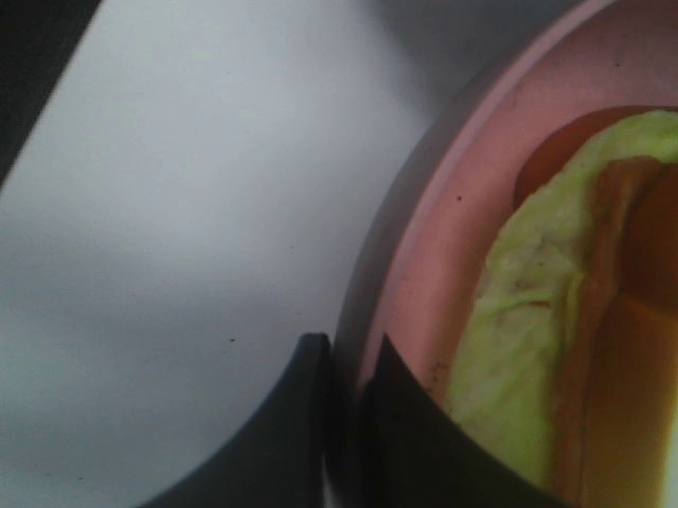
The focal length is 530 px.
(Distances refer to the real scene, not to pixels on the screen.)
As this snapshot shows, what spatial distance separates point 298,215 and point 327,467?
0.138m

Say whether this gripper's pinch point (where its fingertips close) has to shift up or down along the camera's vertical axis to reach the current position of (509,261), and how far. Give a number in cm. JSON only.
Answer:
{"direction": "up", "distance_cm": 2.4}

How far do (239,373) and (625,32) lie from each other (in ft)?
0.622

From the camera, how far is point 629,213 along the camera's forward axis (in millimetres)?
140

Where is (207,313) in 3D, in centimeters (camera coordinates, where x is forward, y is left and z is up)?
(22.1, 5.5, -3.3)

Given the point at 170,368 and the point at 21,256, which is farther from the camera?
the point at 170,368

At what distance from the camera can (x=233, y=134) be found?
0.685 ft

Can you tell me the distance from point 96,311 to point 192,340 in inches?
1.53

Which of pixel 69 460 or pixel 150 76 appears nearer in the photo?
pixel 150 76

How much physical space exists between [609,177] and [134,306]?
17.2cm

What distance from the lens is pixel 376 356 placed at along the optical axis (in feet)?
0.329

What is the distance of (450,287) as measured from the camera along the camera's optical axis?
0.134 m

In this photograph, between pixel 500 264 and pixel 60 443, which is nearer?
pixel 500 264

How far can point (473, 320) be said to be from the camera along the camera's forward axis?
13.8 cm

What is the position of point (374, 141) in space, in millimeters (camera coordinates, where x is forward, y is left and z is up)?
(234, -16, 41)

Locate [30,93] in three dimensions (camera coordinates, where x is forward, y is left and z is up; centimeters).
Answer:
(17.9, 10.3, 4.7)

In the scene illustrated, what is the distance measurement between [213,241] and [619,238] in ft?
0.478

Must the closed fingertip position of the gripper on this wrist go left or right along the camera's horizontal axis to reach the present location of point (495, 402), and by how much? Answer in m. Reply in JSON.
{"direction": "right", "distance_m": 0.040}

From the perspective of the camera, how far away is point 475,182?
0.132 metres

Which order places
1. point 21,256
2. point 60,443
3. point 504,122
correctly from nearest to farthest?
1. point 504,122
2. point 21,256
3. point 60,443

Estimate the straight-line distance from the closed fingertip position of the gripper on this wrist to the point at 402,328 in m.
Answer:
0.019

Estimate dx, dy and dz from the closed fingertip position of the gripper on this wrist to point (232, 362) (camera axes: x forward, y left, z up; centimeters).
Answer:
(11.1, 4.7, -2.5)

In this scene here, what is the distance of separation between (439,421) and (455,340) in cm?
5.8

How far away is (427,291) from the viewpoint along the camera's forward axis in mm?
130

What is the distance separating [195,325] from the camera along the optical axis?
0.724 ft

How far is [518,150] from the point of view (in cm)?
13.8

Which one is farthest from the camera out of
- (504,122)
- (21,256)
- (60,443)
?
(60,443)
